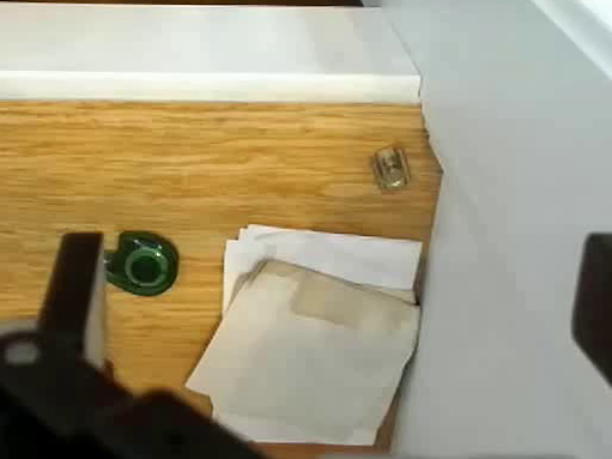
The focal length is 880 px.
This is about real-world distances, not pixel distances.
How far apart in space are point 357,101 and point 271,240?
0.413 feet

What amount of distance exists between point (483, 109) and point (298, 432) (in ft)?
1.224

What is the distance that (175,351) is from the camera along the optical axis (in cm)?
73.0

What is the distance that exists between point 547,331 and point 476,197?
0.101 meters

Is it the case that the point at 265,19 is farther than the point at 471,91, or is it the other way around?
the point at 265,19

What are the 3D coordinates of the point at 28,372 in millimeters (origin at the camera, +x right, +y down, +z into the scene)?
(-36, 18, 110)

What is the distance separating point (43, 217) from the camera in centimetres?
63.8

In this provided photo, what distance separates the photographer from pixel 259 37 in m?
0.658

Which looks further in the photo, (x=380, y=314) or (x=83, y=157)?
(x=380, y=314)

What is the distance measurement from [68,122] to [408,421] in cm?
37.8

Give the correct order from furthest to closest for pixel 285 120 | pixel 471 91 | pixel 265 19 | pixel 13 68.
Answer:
pixel 265 19 > pixel 285 120 > pixel 13 68 > pixel 471 91

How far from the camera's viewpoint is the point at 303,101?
615 mm

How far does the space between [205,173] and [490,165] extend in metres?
0.214

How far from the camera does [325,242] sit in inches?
26.58

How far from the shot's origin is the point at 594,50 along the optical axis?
1.309ft

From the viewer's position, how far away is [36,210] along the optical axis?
2.082 feet

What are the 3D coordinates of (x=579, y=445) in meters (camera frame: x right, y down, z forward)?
(0.131, 0.105, 0.465)

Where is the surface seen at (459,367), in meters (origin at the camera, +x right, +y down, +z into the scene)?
(0.104, 0.095, 0.642)

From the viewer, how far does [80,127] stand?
60.2 cm

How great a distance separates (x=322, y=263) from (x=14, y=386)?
1.908 ft

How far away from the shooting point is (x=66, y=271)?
0.138 metres

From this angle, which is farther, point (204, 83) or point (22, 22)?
point (22, 22)

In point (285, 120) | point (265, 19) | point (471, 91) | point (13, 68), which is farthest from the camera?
point (265, 19)
